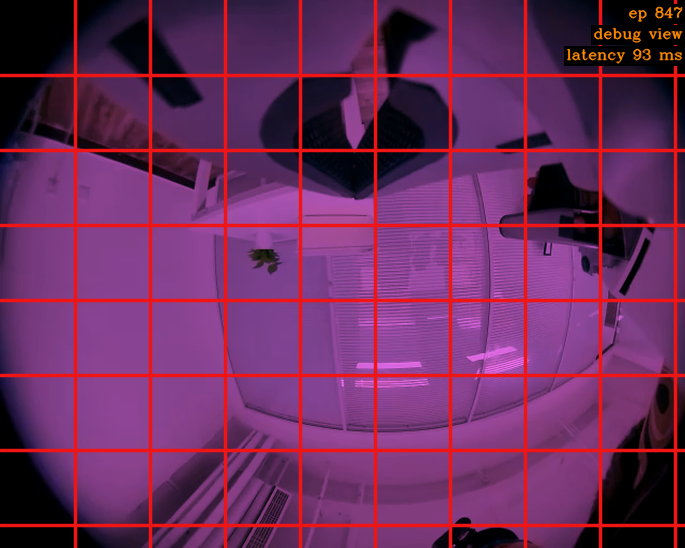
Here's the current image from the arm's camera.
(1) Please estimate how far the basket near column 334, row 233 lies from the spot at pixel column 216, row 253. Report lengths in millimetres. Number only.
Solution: 1264
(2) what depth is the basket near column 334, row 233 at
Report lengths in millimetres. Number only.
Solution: 634
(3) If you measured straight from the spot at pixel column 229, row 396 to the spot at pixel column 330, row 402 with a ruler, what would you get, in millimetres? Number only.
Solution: 1170
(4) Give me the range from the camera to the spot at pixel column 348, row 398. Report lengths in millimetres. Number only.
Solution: 1081
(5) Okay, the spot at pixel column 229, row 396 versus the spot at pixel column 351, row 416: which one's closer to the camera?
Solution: spot at pixel column 351, row 416
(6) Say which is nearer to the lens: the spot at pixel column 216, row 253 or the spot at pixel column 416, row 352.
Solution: spot at pixel column 416, row 352
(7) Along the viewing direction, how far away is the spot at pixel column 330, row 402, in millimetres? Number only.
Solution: 1105
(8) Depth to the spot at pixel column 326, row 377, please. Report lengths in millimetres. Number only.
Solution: 1094
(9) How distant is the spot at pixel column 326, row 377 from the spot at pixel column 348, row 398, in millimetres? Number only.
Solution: 255
